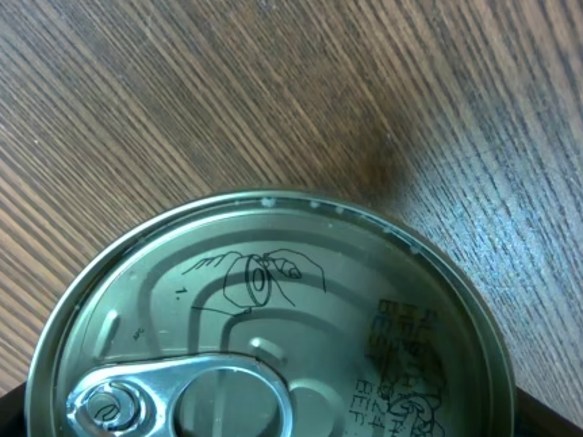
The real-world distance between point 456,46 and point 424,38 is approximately 0.7 cm.
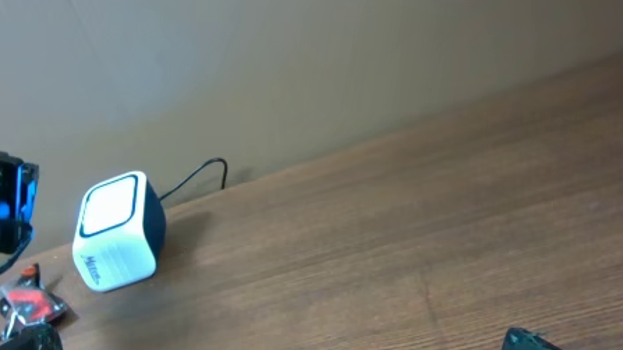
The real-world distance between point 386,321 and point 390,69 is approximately 36.6 cm.
